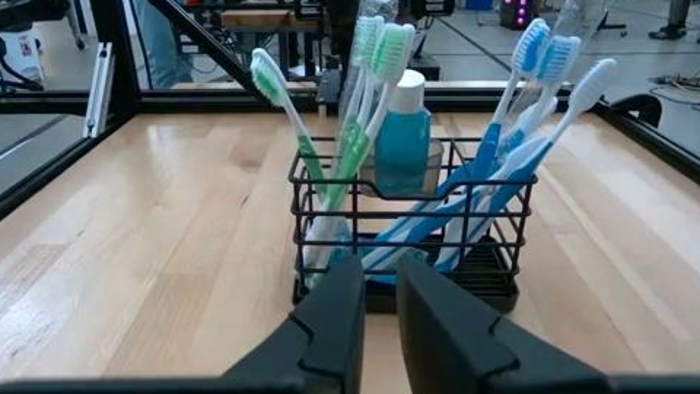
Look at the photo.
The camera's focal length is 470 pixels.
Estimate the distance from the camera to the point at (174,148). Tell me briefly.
61 cm or so.
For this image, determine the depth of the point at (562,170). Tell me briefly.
The point at (562,170) sits about 54 cm away.
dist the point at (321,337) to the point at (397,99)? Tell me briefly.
Close to 25 cm.
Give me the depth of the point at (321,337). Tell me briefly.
The depth is 7 cm.
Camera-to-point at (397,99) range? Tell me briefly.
That's 30 cm.
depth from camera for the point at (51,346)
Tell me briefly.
It's roughly 30 cm from the lens.
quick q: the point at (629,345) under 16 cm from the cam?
no
